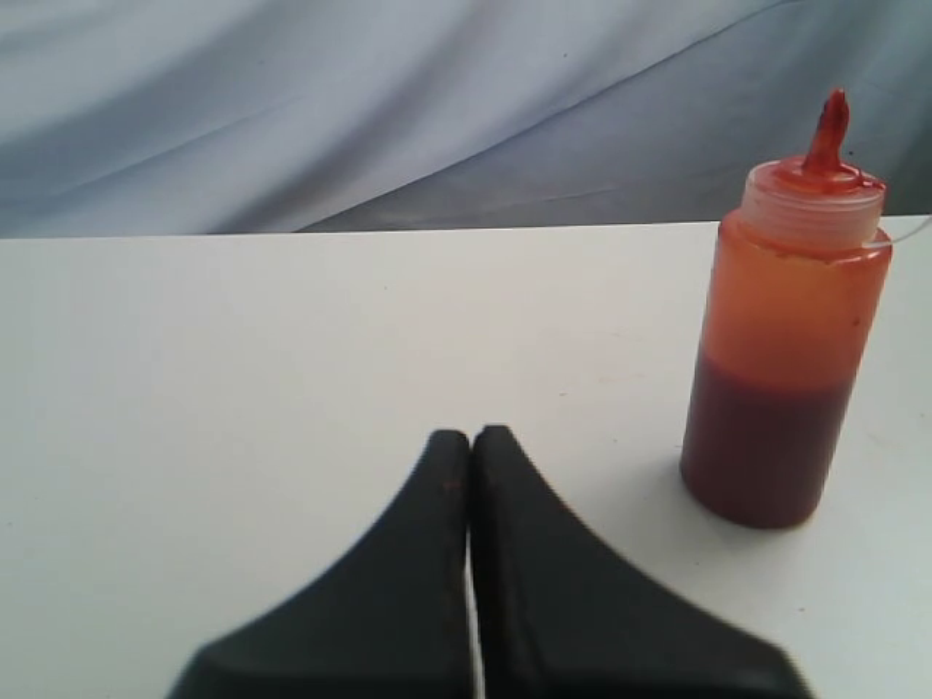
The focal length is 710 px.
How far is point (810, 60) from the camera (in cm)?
110.3
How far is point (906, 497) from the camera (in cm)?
37.8
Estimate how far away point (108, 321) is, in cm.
56.6
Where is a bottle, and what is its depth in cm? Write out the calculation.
Position in the image: (785, 328)
Endpoints: (726, 519), (846, 99)
Size in the image = √((846 − 726)² + (519 − 99)²) = 437 px
Real size ≈ 20.6 cm
Distance from the camera = focal length × real size / size in the image = 710 × 20.6 / 437 = 33.5 cm
